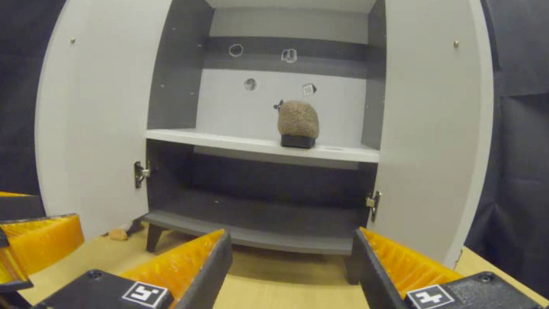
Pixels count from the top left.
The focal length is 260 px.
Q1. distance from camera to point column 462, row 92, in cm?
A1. 15.9 centimeters

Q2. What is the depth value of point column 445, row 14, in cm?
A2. 16.6 centimeters

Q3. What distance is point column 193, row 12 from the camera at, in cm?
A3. 55.8 centimeters

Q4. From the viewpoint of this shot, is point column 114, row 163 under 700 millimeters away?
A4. yep

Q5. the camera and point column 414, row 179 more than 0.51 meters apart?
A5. nope

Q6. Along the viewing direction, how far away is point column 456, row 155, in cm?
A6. 16.9 centimeters

